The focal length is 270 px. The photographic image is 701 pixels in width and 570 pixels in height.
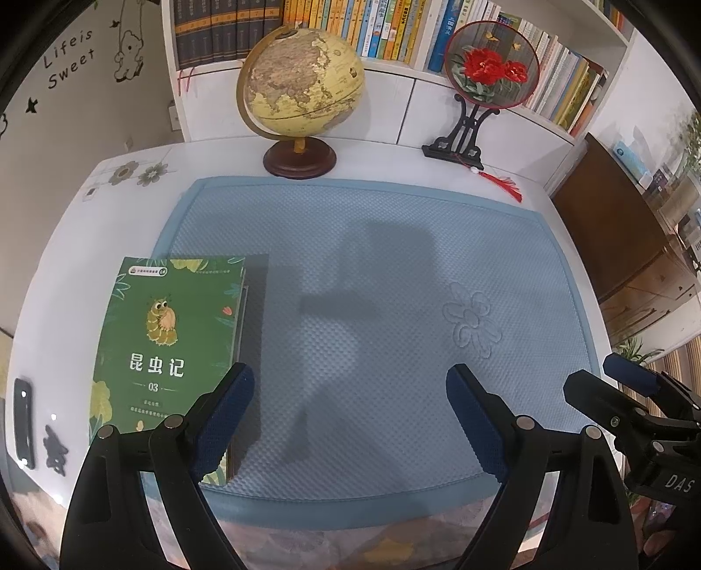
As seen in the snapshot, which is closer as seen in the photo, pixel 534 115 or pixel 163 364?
pixel 163 364

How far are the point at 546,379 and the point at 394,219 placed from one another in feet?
1.122

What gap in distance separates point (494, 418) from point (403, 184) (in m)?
0.456

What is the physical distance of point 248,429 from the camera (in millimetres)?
238

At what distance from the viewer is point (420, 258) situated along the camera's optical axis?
37.2 centimetres

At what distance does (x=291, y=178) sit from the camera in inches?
16.88

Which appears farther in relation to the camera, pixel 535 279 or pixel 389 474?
pixel 535 279

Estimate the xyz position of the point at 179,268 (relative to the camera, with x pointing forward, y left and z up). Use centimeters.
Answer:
(25.3, 18.3, 2.7)

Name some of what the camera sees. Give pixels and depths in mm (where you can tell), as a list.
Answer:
- blue mat [373, 272]: 350 mm
- globe [302, 91]: 270 mm
- black stand [462, 135]: 484 mm
- dark phone [24, 421]

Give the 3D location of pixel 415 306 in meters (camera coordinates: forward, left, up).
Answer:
(0.334, -0.086, -0.017)

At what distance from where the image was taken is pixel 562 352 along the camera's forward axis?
0.326 meters

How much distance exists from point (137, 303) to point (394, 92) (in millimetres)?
556

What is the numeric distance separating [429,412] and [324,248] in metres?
0.244

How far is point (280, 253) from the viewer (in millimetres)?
345

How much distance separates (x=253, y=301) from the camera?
1.007 ft

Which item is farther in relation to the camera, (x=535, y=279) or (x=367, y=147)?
(x=367, y=147)

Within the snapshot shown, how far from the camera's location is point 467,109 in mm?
427

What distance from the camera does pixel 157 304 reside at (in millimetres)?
228
